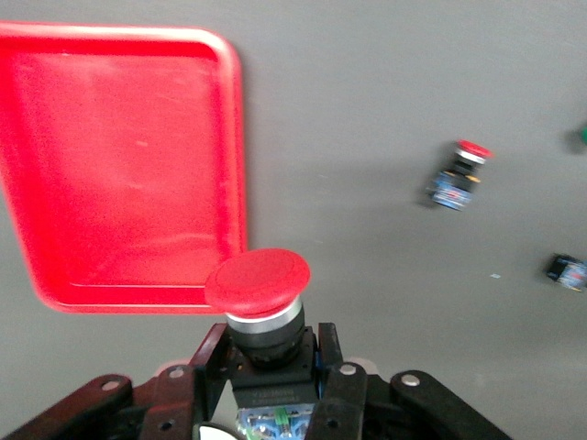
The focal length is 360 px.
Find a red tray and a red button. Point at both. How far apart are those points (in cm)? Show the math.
Red tray: pixel (121, 130), depth ~ 40.0 cm
Red button: pixel (260, 281), depth ~ 13.2 cm
Difference across the image ~ 22.4 cm
Depth difference = 40.0 - 13.2 = 26.8 cm
Straight-line distance = sqrt(difference across the image**2 + depth difference**2) = sqrt(22.4**2 + 26.8**2) = 34.9 cm
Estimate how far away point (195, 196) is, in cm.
43.2
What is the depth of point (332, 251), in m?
0.466
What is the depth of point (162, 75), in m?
0.379
